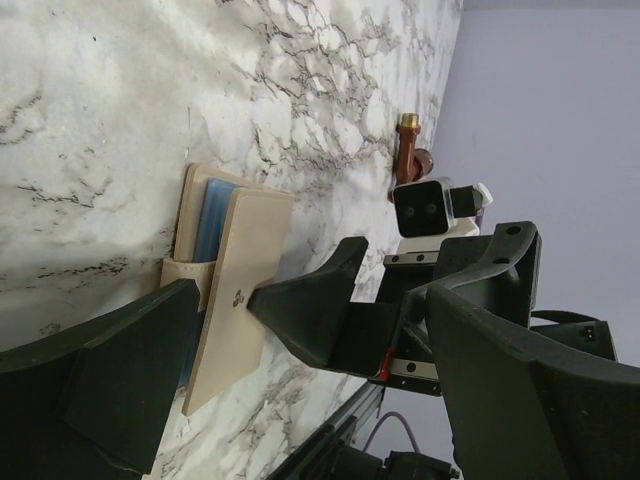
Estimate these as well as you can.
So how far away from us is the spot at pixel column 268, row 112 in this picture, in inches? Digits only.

8.3

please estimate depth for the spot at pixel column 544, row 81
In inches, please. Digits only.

27.6

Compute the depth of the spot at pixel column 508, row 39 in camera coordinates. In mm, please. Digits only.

731

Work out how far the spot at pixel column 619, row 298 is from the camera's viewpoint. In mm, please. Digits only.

639

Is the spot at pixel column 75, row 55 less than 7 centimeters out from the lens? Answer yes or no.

no

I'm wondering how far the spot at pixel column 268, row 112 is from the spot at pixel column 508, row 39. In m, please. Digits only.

0.718

